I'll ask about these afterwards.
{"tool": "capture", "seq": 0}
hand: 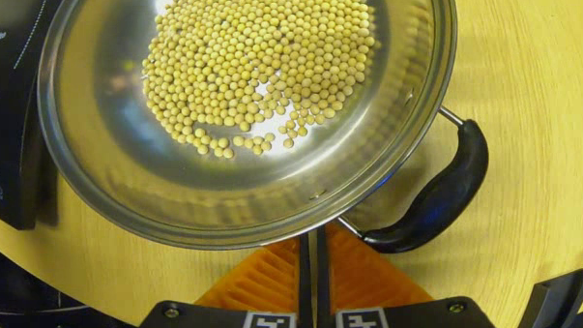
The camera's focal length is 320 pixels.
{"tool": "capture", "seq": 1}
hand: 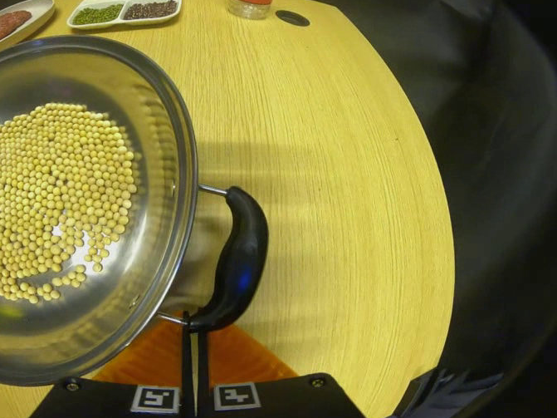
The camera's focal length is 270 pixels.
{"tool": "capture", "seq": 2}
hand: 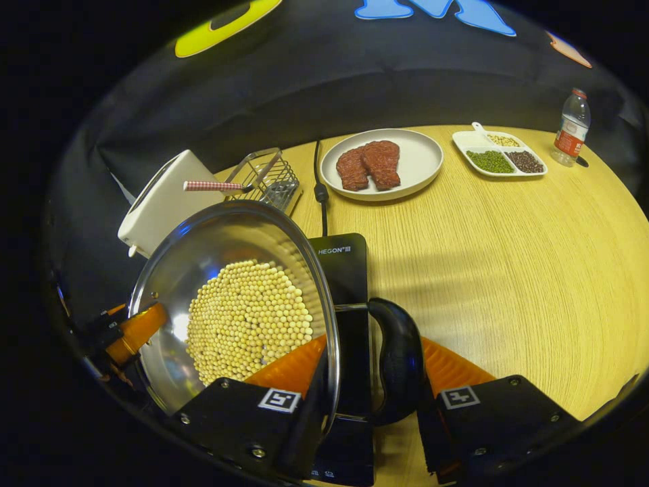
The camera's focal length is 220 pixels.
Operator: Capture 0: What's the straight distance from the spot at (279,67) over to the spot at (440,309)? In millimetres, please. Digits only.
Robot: 165
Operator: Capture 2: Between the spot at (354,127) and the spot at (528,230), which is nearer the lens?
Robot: spot at (528,230)
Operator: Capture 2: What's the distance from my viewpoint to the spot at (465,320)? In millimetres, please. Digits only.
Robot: 178
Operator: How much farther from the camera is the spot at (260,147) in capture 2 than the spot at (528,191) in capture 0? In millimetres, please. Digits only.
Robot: 386
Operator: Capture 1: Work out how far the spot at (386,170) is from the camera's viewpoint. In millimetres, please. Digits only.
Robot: 261
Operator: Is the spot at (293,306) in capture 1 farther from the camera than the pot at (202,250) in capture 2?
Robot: No
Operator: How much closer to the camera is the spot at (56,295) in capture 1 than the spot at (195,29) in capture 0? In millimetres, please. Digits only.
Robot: 69
